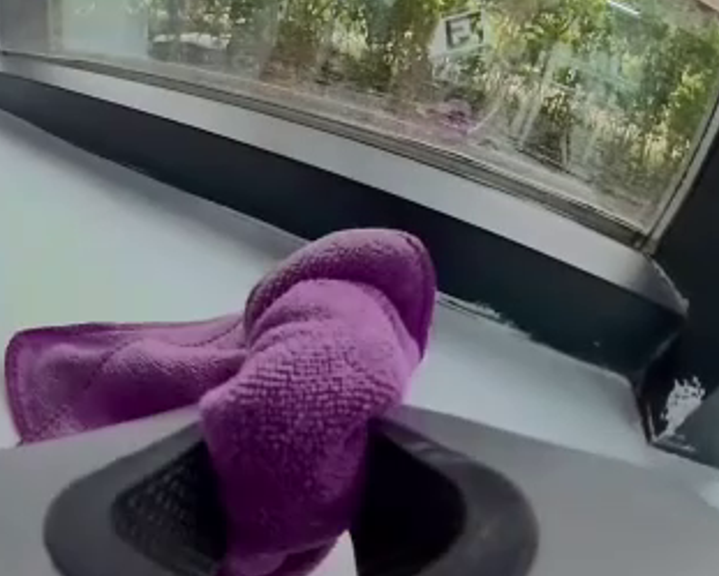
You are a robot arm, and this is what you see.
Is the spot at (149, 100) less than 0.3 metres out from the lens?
Yes

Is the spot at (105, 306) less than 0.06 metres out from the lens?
No

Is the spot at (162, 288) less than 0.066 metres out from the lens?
No

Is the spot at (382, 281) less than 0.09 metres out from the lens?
No

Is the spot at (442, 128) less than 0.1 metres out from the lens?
No

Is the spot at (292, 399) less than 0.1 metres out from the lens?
Yes

